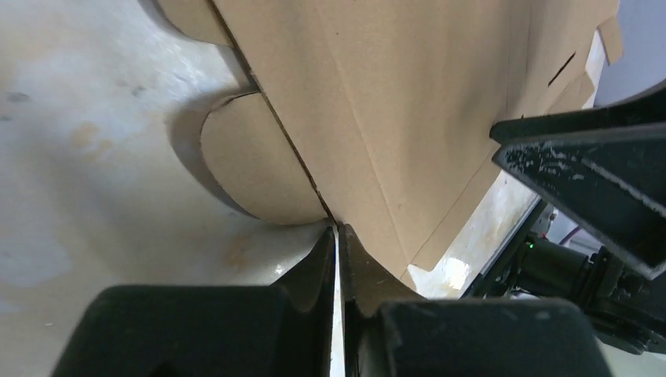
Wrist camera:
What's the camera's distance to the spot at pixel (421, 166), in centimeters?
18.9cm
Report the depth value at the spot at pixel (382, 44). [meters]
0.137m
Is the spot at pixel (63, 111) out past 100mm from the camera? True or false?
false
